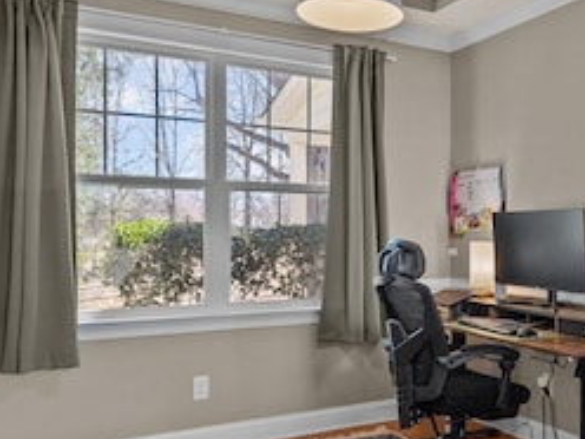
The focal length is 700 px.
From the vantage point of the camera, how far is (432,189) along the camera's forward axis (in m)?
4.55

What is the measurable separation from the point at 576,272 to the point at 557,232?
239 millimetres

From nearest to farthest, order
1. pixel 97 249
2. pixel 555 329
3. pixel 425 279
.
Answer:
pixel 555 329 < pixel 97 249 < pixel 425 279

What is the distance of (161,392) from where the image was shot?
3855 mm

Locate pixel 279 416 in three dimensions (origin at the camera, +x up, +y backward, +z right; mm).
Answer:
(-1153, -4064, -53)

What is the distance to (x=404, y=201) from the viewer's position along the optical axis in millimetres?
4472

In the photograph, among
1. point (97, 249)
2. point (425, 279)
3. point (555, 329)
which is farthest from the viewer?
point (425, 279)

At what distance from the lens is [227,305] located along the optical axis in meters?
4.08

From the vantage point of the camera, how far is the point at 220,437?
3918 millimetres

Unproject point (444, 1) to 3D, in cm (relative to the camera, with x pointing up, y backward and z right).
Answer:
(127, -405, 91)

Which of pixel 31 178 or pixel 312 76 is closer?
pixel 31 178

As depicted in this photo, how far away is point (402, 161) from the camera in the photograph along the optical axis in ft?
14.7

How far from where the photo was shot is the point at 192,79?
4.09 m

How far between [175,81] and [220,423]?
1906 mm

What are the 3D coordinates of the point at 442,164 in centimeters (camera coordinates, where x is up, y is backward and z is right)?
(37, -458, 102)

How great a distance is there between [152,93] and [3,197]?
940mm

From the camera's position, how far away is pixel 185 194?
13.2 feet

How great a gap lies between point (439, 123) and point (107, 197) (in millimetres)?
2120

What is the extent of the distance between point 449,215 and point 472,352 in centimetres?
177

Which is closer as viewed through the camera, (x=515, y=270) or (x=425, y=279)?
(x=515, y=270)

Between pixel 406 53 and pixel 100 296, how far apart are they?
237cm

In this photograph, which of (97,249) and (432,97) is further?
(432,97)

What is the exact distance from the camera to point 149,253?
3962mm
